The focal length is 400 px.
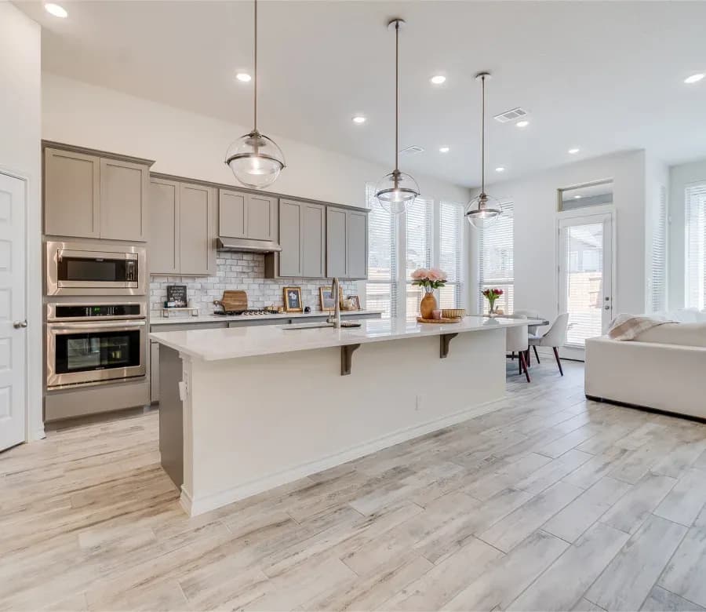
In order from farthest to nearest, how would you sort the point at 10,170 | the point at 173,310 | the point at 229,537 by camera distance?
the point at 173,310, the point at 10,170, the point at 229,537

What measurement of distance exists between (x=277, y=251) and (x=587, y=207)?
5102mm

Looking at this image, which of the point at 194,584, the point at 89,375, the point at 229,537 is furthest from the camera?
the point at 89,375

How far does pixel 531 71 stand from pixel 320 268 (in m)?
3.21

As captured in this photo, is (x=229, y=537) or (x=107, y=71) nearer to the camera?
(x=229, y=537)

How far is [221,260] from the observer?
16.2ft

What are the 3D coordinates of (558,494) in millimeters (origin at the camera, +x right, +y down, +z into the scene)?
(1201, 1100, 2348)

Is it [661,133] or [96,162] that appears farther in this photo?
[661,133]

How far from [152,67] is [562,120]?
179 inches

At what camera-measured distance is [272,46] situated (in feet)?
11.2

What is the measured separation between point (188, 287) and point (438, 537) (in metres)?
3.84

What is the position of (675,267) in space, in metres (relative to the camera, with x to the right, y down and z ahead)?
(5.17, -0.62, 6.46)

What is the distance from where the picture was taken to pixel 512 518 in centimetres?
210

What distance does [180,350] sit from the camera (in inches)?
83.6

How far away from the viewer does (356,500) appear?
7.54 ft

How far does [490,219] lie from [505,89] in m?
1.35

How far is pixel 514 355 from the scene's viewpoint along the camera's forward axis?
229 inches

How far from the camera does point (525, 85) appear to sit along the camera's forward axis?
13.2ft

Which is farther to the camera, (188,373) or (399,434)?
(399,434)

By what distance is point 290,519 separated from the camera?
2.11 metres

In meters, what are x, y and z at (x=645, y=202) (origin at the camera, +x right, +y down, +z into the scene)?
(4.33, -1.52, 5.95)

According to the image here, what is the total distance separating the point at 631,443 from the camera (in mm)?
3162

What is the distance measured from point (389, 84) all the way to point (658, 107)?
3.11 m
